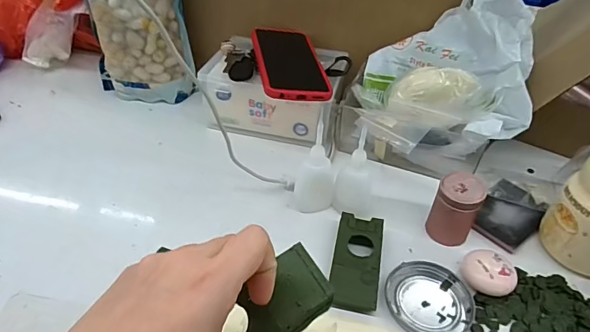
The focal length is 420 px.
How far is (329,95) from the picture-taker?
1.643 feet

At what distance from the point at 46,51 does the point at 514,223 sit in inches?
29.21

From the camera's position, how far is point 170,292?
0.647 ft

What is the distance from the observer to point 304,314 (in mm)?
250

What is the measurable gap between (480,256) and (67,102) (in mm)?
601

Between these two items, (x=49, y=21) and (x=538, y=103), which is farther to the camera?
(x=49, y=21)

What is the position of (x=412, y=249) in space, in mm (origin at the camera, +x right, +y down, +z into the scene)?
(123, 87, 442)

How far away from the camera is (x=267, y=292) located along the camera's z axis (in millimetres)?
241

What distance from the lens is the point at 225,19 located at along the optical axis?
2.081ft

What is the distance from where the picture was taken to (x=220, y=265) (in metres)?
0.209

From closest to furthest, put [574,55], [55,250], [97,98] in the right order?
[55,250] → [574,55] → [97,98]

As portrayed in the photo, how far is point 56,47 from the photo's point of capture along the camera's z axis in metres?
0.707

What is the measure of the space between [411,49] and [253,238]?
0.417 m

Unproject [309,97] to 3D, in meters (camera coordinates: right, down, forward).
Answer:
(0.017, -0.080, 0.492)

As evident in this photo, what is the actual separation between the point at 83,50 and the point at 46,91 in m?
0.128

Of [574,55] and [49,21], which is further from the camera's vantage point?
[49,21]

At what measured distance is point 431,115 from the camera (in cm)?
48.0

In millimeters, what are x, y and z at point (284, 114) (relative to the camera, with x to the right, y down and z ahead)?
(-14, -68, 553)

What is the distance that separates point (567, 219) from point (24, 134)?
66.1cm

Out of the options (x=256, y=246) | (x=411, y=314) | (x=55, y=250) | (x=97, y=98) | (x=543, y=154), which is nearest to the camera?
(x=256, y=246)

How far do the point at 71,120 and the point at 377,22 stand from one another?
17.96 inches

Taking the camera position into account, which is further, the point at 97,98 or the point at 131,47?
the point at 97,98

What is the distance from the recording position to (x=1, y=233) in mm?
433
